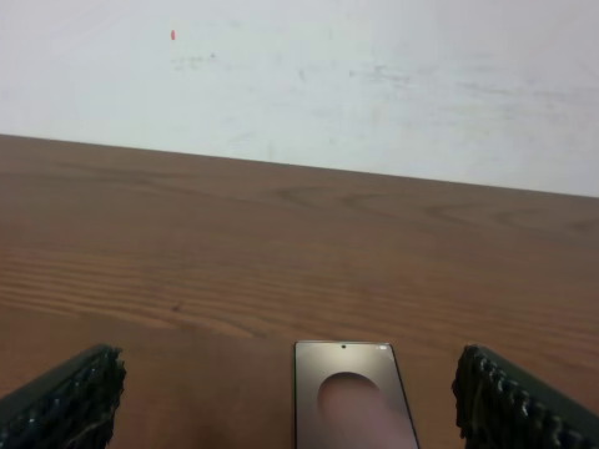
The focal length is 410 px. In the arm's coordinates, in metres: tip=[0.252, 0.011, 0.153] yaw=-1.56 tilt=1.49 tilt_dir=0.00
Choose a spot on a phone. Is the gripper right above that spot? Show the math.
Phone: at (352, 407)
Spot straight below the gripper: below the image
Gap right in the image ≈ 0.055 m
Gap up in the image ≈ 0.107 m
Image right, in the arm's axes = (cos(yaw), sin(yaw)) = (cos(-1.56), sin(-1.56)) = (0.011, -1.000)
Image up, in the arm's axes = (-sin(yaw), cos(yaw)) = (1.000, 0.011)
Move = gap right × image right + gap up × image up = 0.055 × (0.011, -1.000) + 0.107 × (1.000, 0.011) = (0.108, -0.054) m
Goal = tip + move = (0.252, 0.011) + (0.108, -0.054) = (0.360, -0.043) m
Length of the move = √(0.108² + (-0.054)²) = 0.121 m
Lined up (within 0.02 m)? 0.121 ≥ 0.02, so no
